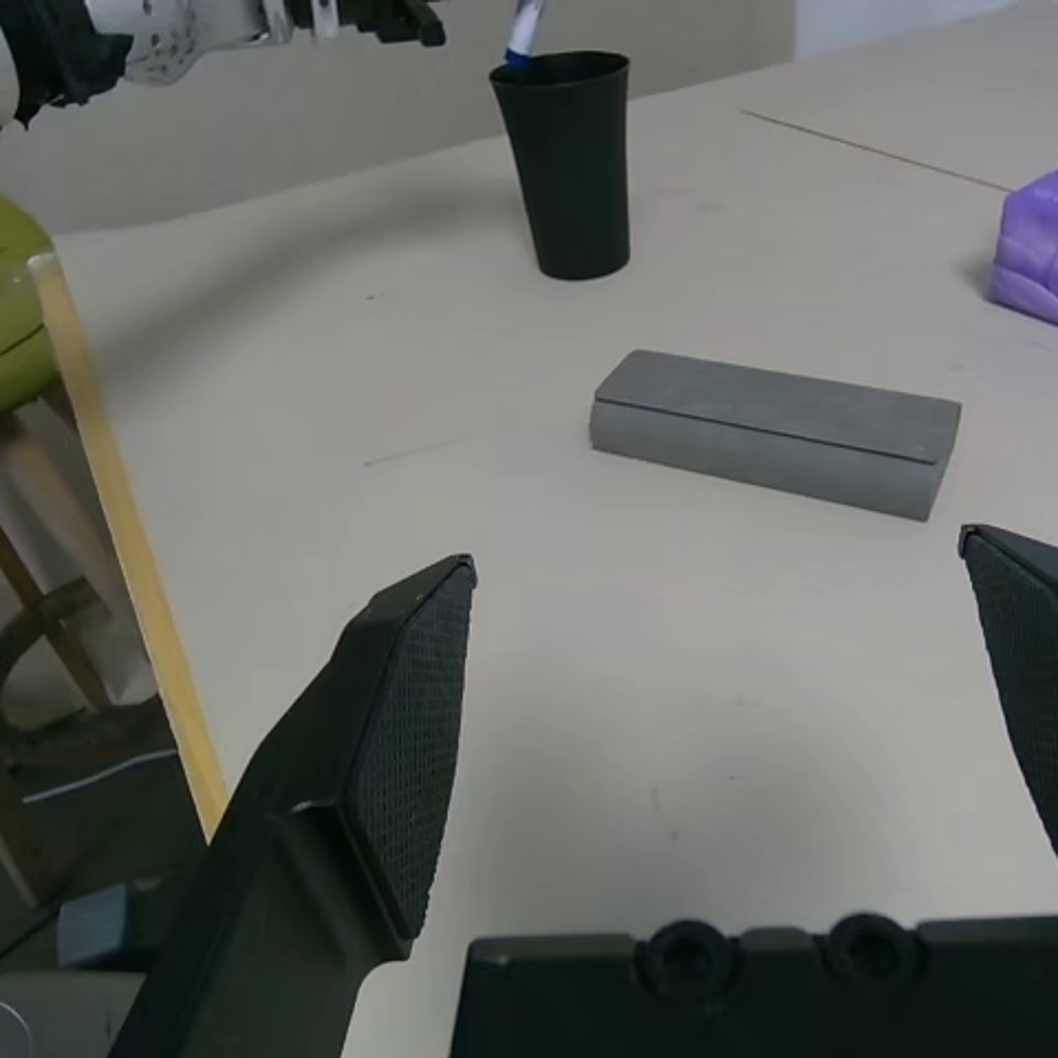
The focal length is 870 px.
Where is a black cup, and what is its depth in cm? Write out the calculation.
Position in the image: (563, 100)
Endpoints: (560, 54), (560, 278)
Apparent size = 278 − 54 = 224 px
Real size ≈ 13.5 cm
Depth = focal length × real size / apparent size = 870 × 13.5 / 224 = 52.4 cm
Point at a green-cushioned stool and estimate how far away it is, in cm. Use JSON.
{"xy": [9, 373], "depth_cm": 73.0}
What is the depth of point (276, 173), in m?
1.101
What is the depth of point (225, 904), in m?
0.070
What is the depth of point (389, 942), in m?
0.091
